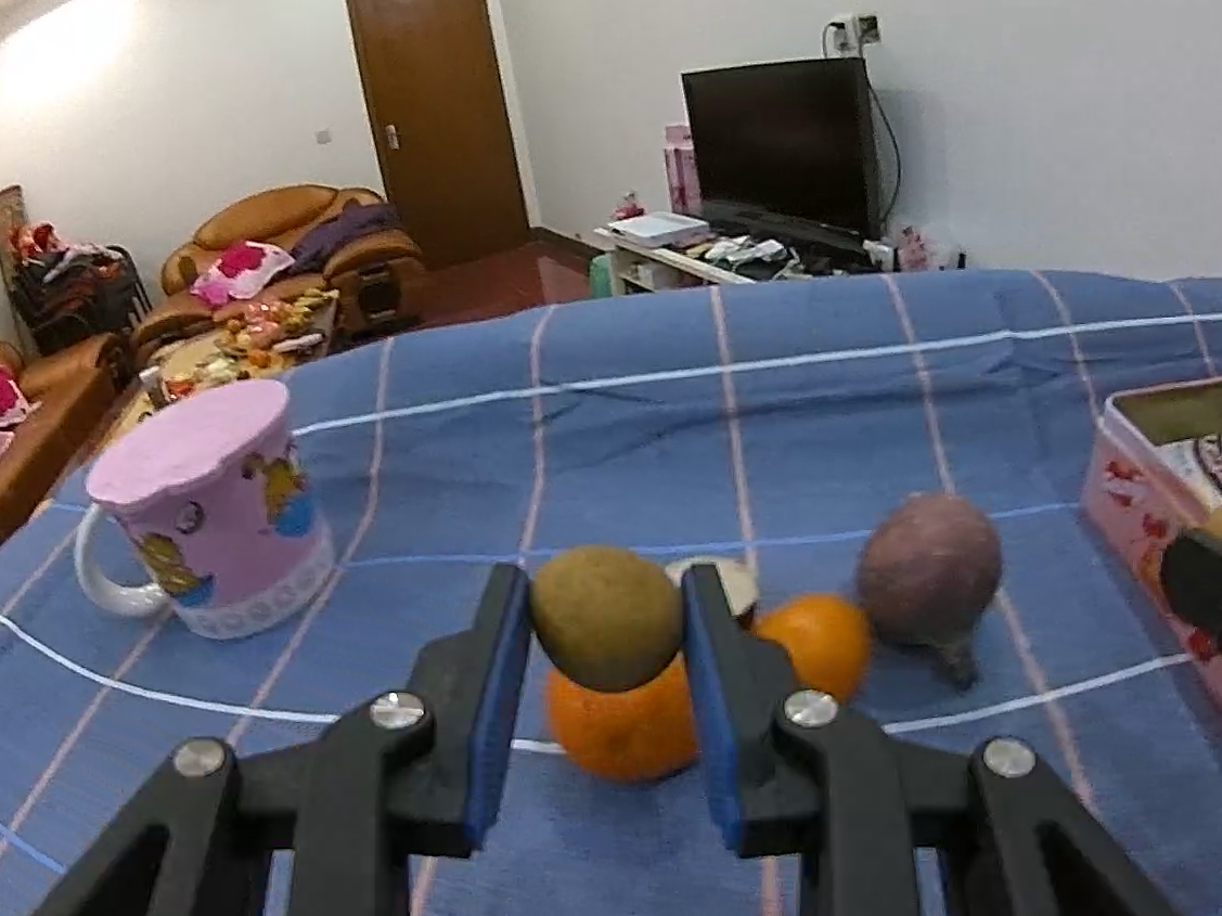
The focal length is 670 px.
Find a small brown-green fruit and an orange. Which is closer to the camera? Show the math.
Small brown-green fruit: at (605, 608), depth ≈ 10.4 cm
Orange: at (827, 637), depth ≈ 17.2 cm
Depths: 10.4 < 17.2
Closer to the camera: small brown-green fruit
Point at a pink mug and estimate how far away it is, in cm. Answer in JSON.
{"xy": [207, 491], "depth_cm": 21.7}
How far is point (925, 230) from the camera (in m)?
1.437
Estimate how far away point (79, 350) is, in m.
2.564
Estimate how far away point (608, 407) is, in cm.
30.8
